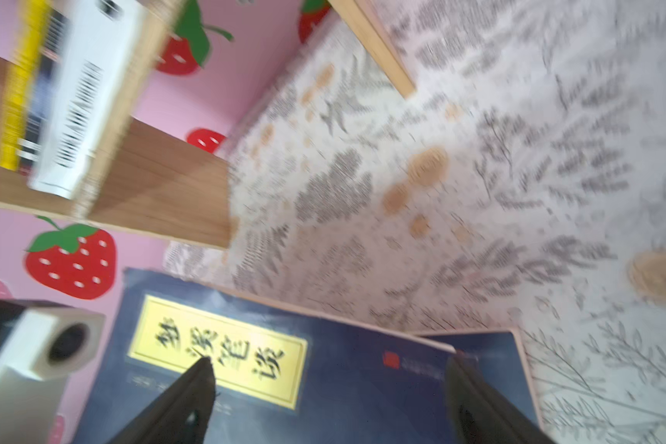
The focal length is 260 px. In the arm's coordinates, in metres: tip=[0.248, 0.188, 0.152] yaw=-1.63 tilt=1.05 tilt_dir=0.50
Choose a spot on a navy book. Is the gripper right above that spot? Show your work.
Navy book: at (345, 399)
Spot straight below the gripper: (385, 363)
Error right in the image ≈ -0.019 m
Error up in the image ≈ -0.016 m
Image right, in the arm's axes = (cos(yaw), sin(yaw)) = (cos(-1.63), sin(-1.63)) = (-0.059, -0.998)
Image up, in the arm's axes = (-sin(yaw), cos(yaw)) = (0.998, -0.059)
Move = error right · image right + error up · image up = -0.019 · (-0.059, -0.998) + (-0.016) · (0.998, -0.059) = (-0.015, 0.020) m
New position = tip + move = (0.248, 0.188) + (-0.015, 0.020) = (0.233, 0.208) m
Distance to move = √((-0.015)² + 0.020²) = 0.025 m
Lined up (within 0.02 m)? 0.025 ≥ 0.02, so no
